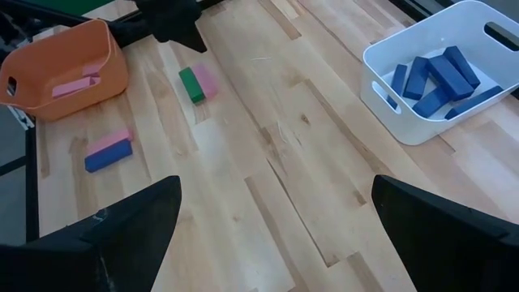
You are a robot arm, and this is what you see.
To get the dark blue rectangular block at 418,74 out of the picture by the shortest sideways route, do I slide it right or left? Right.
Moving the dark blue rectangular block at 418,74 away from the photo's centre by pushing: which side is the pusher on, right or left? Left.
